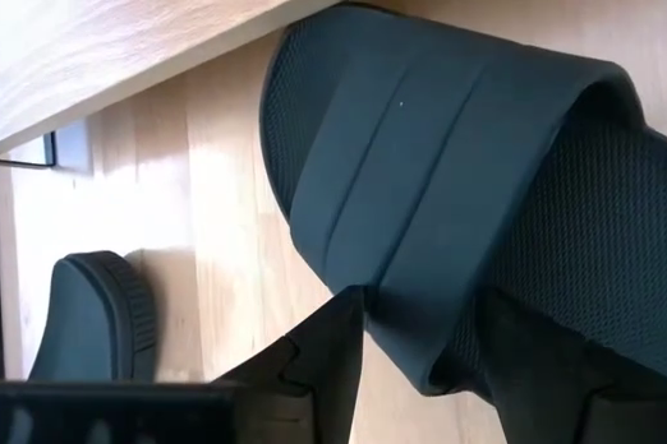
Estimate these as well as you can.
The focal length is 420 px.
**When the wide strap at pixel (452,101) is dragged toward the photo's centre, which side of it trails, right or left? Answer in JSON.**
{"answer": "right"}

**Viewing this photo the right way up, on which side of the textured footbed at pixel (638,250) does the wide strap at pixel (452,101) appear: right or left? Answer in JSON.**
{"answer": "left"}

**To slide the black slide at pixel (97,345) until it touches the textured footbed at pixel (638,250), which way, right or left, must the black slide at pixel (97,345) be pushed as seen in the image? Answer in JSON.**
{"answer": "right"}

**A caption banner slides in from one edge of the photo. From which edge, top or bottom, must it come to cover the wide strap at pixel (452,101) before the textured footbed at pixel (638,250)? Answer in JSON.**
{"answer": "top"}

